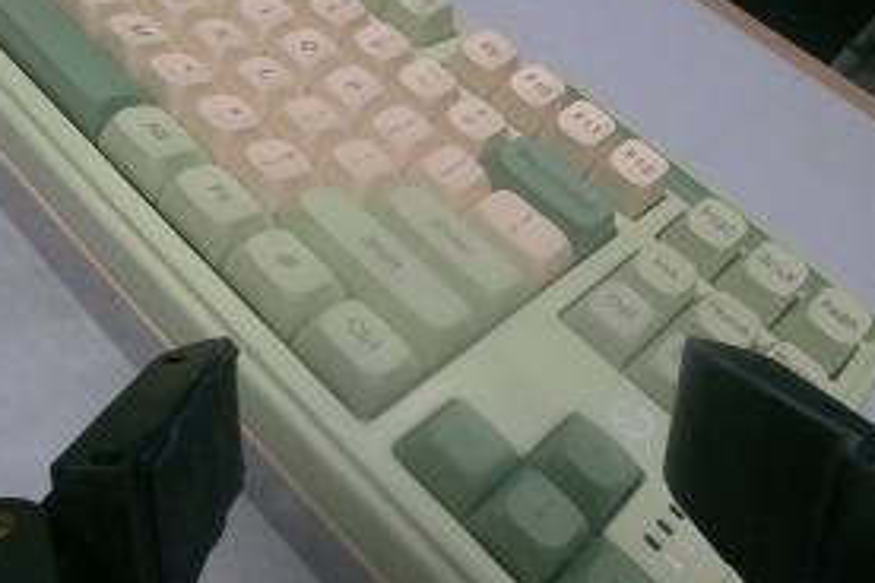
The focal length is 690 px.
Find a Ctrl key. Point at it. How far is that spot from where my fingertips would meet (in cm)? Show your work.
Where the fingertips would meet: pixel (455, 404), depth ≈ 11.2 cm
Ctrl key: pixel (350, 346), depth ≈ 13.7 cm
Forward = object depth - fingertip depth = 13.7 - 11.2 = 2.5 cm
Right of the fingertips ≈ -1.9 cm
Down from the fingertips ≈ -1.0 cm
Distance = √(forward² + right² + down²) = √(2.5² + (-1.9)² + (-1.0)²) = 3.3 cm
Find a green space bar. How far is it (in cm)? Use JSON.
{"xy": [30, 26], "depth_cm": 16.8}
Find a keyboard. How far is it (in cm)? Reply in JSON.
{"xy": [343, 185], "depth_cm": 16.6}
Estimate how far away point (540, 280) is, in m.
0.165
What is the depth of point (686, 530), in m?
0.139
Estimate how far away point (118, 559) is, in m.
0.067
